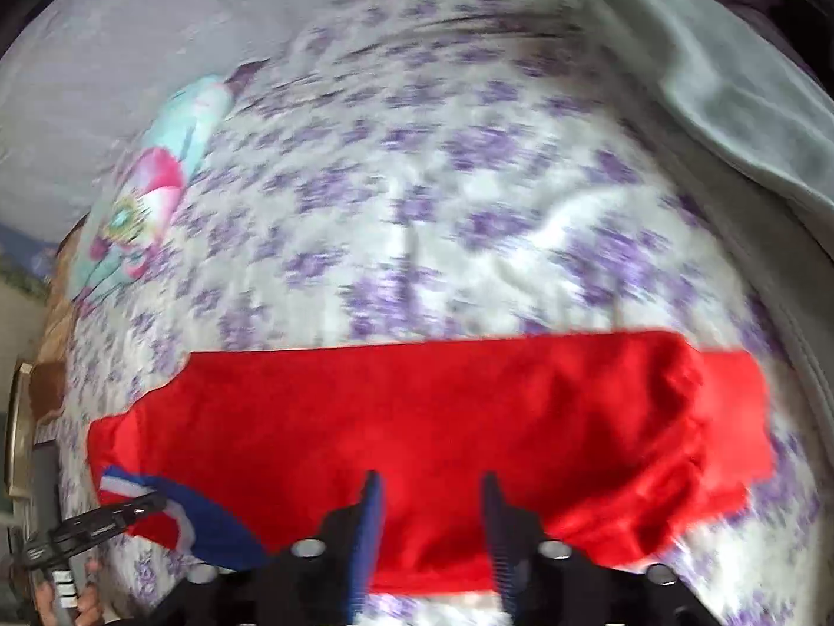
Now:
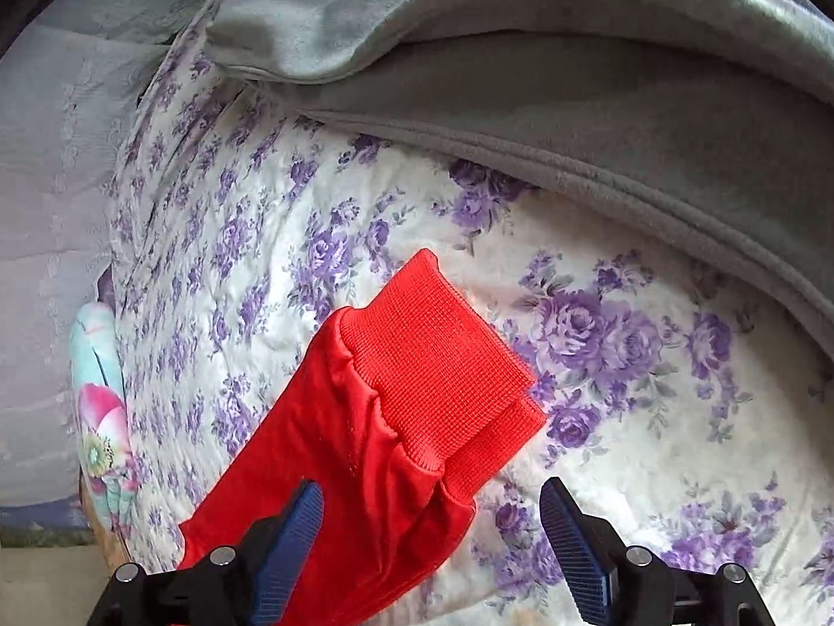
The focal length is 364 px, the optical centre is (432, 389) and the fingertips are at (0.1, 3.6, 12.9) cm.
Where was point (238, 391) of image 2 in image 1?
[415, 280]
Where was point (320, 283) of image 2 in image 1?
[604, 273]
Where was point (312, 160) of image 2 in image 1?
[632, 168]
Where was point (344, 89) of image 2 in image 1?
[709, 162]
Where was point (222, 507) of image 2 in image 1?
[301, 377]
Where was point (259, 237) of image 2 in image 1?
[532, 174]
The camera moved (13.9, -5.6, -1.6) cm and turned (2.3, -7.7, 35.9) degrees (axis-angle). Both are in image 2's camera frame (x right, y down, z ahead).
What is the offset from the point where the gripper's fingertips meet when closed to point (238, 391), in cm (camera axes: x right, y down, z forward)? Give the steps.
In image 1: (415, 280)
Lens distortion: too large to triangulate
Depth by eye ≈ 26.4 cm
Right of the camera ≈ -15.7 cm
Down from the camera ≈ 0.2 cm
Offset = (right, down, depth) - fingertips = (-15.7, 0.2, 26.4) - (0.1, 3.6, 12.9) = (-15.8, -3.4, 13.5) cm
Would closing now pinch that exact spot? no
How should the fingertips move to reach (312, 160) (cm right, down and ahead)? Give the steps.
In image 1: (632, 168)
Lens distortion: too large to triangulate
Depth by eye ≈ 21.5 cm
Right of the camera ≈ -8.7 cm
Down from the camera ≈ -16.6 cm
Offset = (right, down, depth) - fingertips = (-8.7, -16.6, 21.5) - (0.1, 3.6, 12.9) = (-8.8, -20.2, 8.6) cm
Would closing now pinch that exact spot? no
